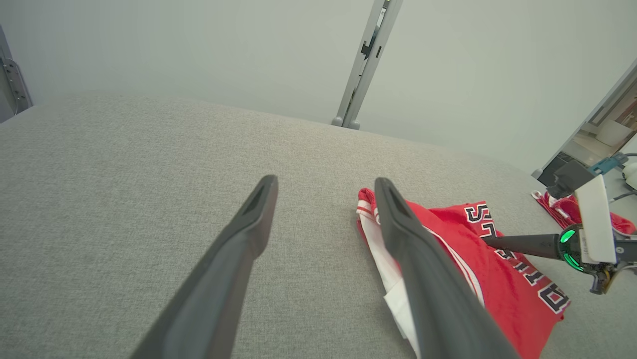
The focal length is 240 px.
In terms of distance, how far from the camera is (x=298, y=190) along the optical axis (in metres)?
0.30

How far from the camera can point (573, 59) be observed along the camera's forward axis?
83.3 centimetres

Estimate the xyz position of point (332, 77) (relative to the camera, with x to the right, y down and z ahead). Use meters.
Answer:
(0.047, -0.313, 0.805)

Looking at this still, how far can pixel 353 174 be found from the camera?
36.4cm

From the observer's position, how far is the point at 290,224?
26.1cm

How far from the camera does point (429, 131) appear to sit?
97.1 cm

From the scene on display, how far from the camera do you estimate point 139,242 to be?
0.21 m

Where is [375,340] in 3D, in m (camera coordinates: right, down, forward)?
(0.049, 0.144, 0.203)

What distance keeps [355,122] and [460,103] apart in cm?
40.2

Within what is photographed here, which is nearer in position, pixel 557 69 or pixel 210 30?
pixel 210 30

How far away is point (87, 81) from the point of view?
0.70 meters

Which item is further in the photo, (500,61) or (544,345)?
(500,61)

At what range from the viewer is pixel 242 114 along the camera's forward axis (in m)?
0.44

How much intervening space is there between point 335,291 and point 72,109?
434mm

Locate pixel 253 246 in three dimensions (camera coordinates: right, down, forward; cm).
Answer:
(-2.1, 2.4, 7.7)

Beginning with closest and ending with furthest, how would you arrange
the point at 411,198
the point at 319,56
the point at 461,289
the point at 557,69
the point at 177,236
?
the point at 461,289 → the point at 177,236 → the point at 411,198 → the point at 319,56 → the point at 557,69

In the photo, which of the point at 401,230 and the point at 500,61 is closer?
the point at 401,230

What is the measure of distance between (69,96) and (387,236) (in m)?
0.53

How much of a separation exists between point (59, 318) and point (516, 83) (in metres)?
1.24

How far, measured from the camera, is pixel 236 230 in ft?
0.24

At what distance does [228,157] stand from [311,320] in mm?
218

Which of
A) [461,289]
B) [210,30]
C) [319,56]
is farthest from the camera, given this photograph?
[319,56]

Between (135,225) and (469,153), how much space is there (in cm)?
68.7
